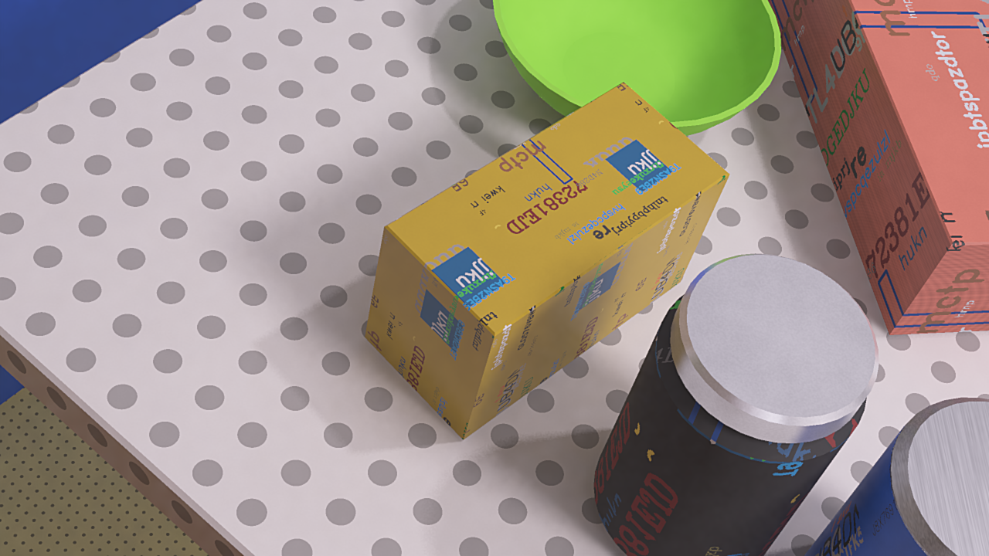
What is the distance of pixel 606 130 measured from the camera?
1.913 ft

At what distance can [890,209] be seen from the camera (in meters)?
0.638

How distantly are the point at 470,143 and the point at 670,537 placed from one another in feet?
0.729

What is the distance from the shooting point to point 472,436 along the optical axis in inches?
22.75

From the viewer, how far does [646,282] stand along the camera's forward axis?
1.979 ft

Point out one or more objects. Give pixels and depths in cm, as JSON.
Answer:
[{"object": "box", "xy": [539, 255], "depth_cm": 54.0}, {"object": "jar", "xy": [735, 410], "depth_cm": 46.3}]

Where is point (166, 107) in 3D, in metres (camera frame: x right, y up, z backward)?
(-0.145, 0.075, -0.650)

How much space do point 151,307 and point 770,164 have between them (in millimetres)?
295

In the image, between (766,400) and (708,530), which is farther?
(708,530)

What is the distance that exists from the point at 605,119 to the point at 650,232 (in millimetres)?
55

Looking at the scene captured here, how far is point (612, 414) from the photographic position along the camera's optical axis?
595 millimetres

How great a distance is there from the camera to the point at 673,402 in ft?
1.578

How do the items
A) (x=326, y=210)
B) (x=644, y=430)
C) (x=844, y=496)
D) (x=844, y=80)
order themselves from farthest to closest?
1. (x=844, y=80)
2. (x=326, y=210)
3. (x=844, y=496)
4. (x=644, y=430)

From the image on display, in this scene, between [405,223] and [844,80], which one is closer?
[405,223]

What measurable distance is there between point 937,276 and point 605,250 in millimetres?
155

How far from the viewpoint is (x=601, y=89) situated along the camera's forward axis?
2.285 feet

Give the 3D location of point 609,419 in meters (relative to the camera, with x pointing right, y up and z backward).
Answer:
(0.046, -0.057, -0.593)

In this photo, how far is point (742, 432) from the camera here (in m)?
0.469
